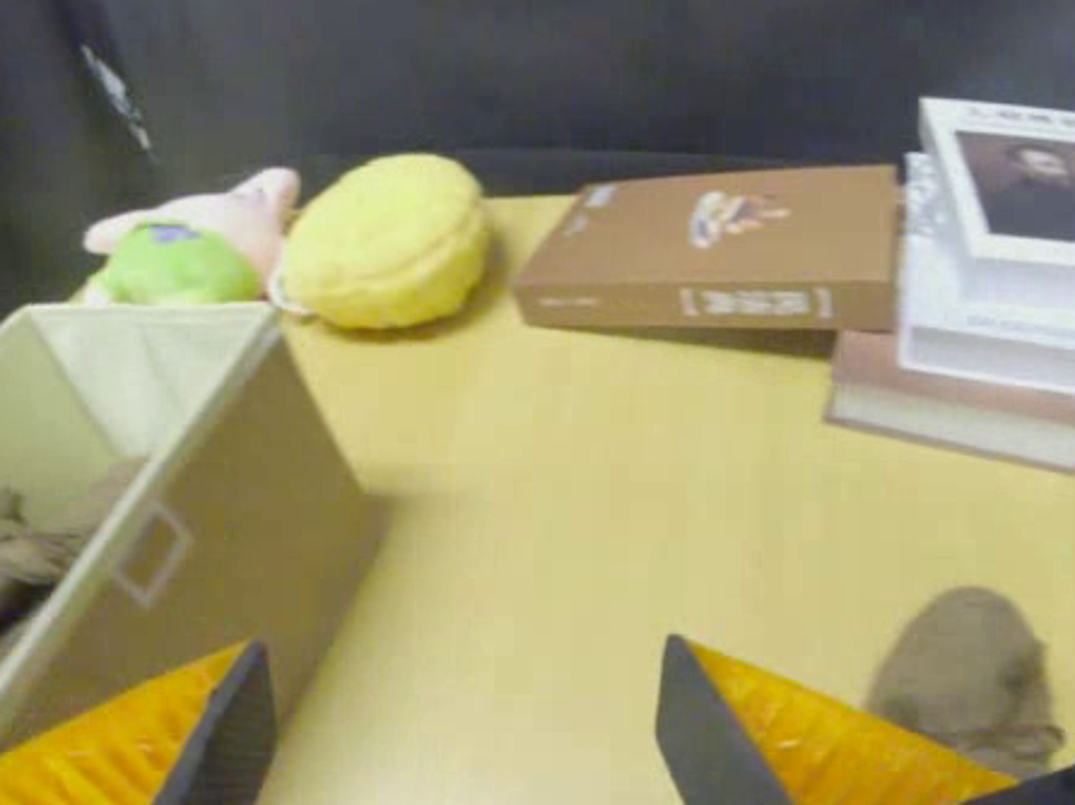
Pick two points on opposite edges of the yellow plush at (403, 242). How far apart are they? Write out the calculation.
Real size ≈ 15.5 cm
Edge pixels: (285, 242), (488, 242)
Size in the image = 488 − 285 = 203 px
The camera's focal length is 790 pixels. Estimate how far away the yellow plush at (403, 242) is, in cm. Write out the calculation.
Distance from the camera = focal length × real size / size in the image = 790 × 15.5 / 203 = 60.3 cm
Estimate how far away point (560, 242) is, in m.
0.61
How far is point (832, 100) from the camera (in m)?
0.75
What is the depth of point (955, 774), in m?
0.08
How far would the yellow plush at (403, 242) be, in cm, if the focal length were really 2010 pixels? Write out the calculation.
Distance from the camera = focal length × real size / size in the image = 2010 × 15.5 / 203 = 153.5 cm
